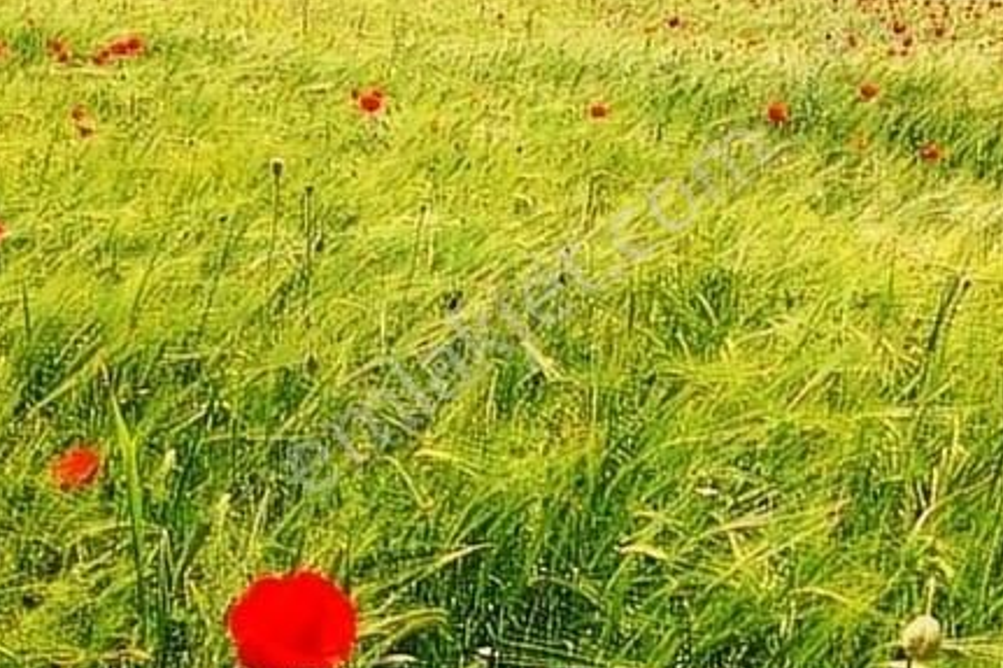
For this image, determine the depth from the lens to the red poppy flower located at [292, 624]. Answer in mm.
1003 mm

